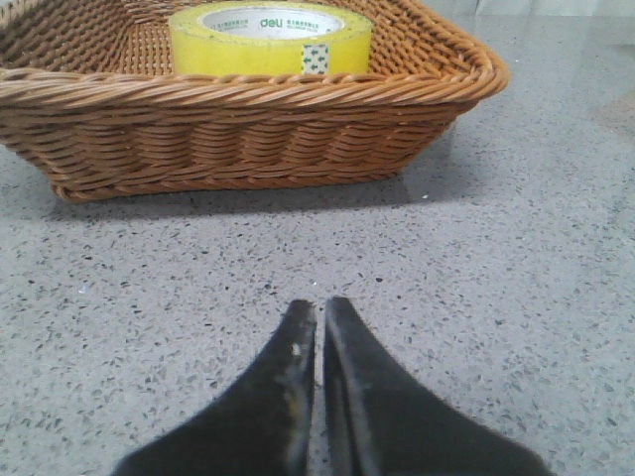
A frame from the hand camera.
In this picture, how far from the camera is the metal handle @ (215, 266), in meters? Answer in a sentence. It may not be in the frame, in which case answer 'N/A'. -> N/A
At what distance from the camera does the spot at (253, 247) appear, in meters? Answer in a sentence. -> Along the camera's viewing axis, the spot at (253, 247) is 0.210 metres out.
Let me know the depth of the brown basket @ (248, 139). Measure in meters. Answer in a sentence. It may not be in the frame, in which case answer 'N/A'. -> The estimated depth of the brown basket @ (248, 139) from the camera is 0.205 metres.
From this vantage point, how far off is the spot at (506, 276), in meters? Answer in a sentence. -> The spot at (506, 276) has a depth from the camera of 0.203 metres.
